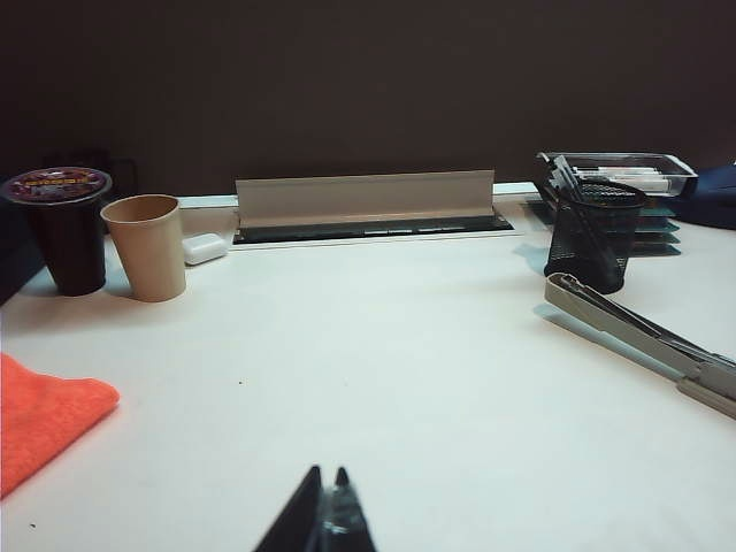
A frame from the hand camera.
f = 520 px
Q1. Which is farther away in this picture, the point at (694, 351) or the point at (457, 266)?
A1. point at (457, 266)

Q2. Between the point at (694, 351) and the orange cloth near (40, 415), what's the distance? Answer in m. Number only.
A2. 0.488

Q3. Which one is deeper in the image, the orange cloth near (40, 415) or the point at (421, 93)?
A3. point at (421, 93)

Q4. From the camera, how far is the point at (29, 55)? Answer in m. Number only.
A4. 0.632

Q5. Can you tell how far the point at (682, 360) is from the camera? Answer in m. Number only.
A5. 0.417

Q6. Depth to the point at (427, 401), please. Answer in m. Number only.
A6. 0.407

Q7. For this image, is the point at (35, 326) less than 0.33 m away from the camera? (yes/no)
A7. no

Q8. Please give distance of the point at (421, 93) from the point at (29, 55). Answer in m. Number only.
A8. 0.490

